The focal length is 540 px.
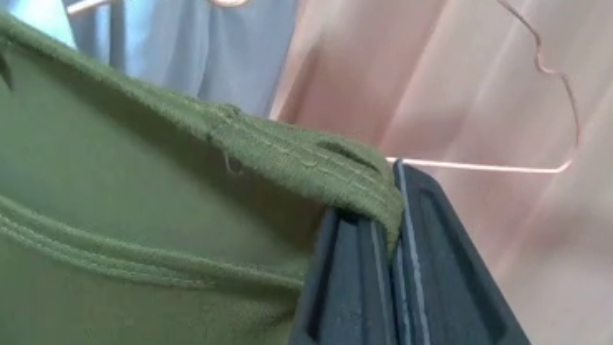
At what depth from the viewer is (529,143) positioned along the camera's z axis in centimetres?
48.2

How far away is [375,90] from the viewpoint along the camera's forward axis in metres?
0.54

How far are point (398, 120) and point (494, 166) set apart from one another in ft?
0.34

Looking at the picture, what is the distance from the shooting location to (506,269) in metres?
0.51

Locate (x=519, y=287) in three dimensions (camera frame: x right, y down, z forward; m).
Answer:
(0.210, 0.113, 0.512)

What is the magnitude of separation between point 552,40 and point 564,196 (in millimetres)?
139

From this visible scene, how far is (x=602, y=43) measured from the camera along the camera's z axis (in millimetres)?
443

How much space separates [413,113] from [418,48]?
0.200 ft

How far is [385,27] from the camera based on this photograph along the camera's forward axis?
0.52 m

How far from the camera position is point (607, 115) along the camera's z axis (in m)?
0.45

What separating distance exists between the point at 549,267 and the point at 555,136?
126 millimetres

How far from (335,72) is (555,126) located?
21.6cm

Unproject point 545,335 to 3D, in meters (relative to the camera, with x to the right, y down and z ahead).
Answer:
(0.237, 0.161, 0.508)

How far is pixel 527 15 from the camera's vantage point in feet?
1.52

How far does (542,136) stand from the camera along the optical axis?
1.561 feet

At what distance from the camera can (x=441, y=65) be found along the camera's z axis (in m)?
0.51

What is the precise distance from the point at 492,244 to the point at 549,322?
0.310ft

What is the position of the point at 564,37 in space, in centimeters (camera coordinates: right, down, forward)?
(22.2, -11.5, 45.4)
